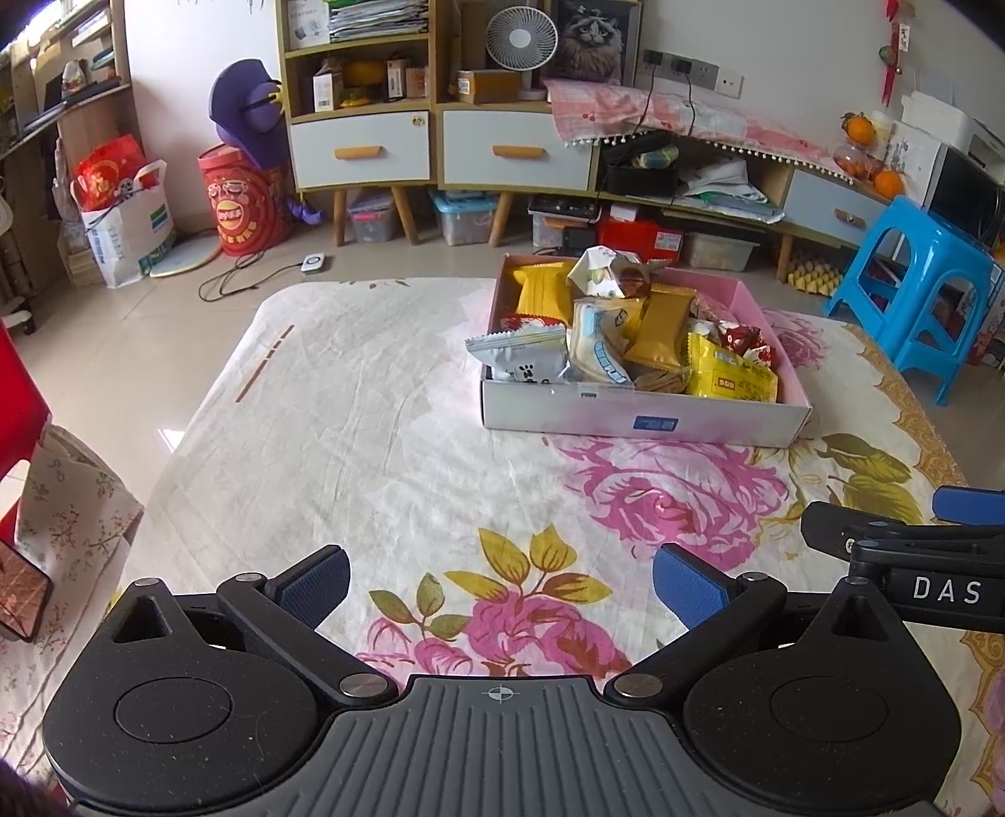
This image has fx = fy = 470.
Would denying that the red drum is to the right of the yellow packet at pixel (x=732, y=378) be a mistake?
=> No.
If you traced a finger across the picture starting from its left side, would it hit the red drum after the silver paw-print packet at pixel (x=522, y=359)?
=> No.
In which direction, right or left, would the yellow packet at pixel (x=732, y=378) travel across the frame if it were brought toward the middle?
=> Left.
